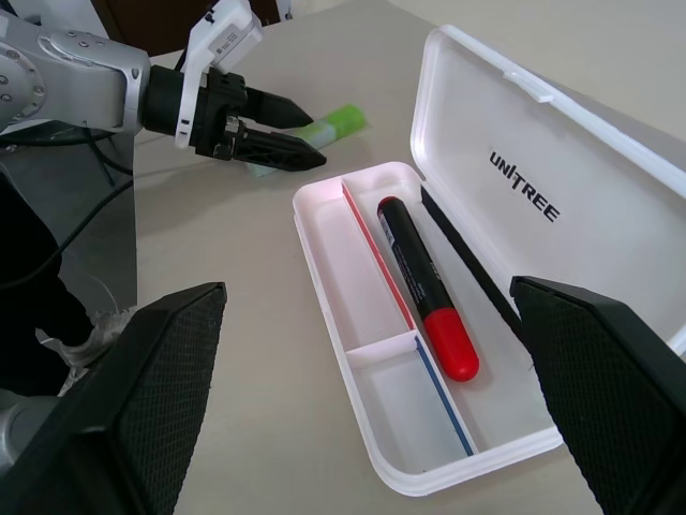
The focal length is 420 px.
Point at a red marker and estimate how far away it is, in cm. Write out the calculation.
Pixel: (427, 285)
Opposite edges: (411, 296), (442, 282)
Span in pixels = √((442 - 411)² + (296 - 282)²) = 34 px
Physical span ≈ 1.7 cm
Distance = focal length · physical span / span in pixels = 420 · 1.7 / 34 = 21.0 cm
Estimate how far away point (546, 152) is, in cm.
17.8
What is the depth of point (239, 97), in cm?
31.2
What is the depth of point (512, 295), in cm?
10.5
